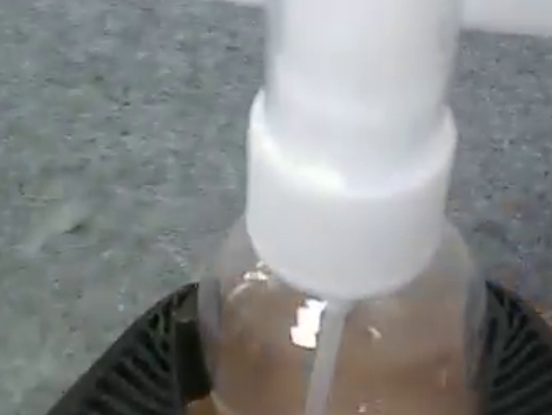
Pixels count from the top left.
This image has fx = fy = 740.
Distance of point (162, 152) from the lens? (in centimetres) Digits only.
28.3
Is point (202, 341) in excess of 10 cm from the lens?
Yes
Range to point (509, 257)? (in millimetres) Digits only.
245
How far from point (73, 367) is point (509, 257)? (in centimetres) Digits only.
14.3
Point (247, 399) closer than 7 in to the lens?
Yes
